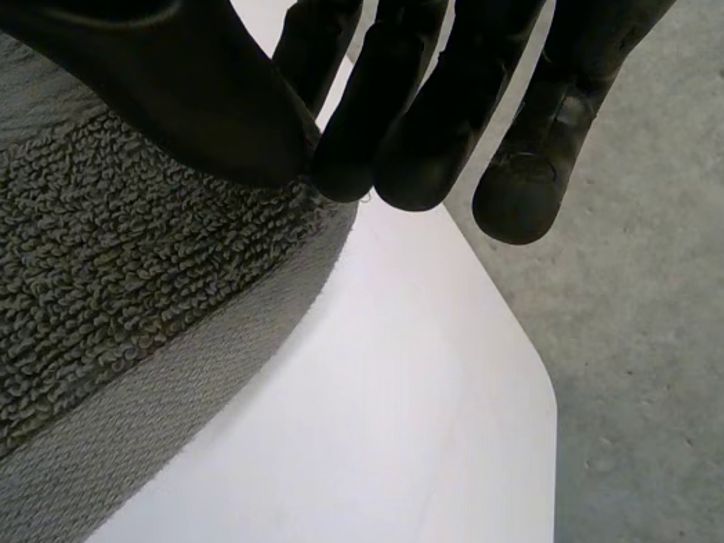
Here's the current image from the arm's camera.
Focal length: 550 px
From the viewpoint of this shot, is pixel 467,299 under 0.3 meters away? nope
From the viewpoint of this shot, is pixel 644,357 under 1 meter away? yep
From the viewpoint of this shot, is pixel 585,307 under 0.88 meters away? yep
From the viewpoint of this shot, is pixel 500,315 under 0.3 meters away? nope
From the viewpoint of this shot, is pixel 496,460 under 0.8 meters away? yep
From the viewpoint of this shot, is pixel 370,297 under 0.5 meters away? yep
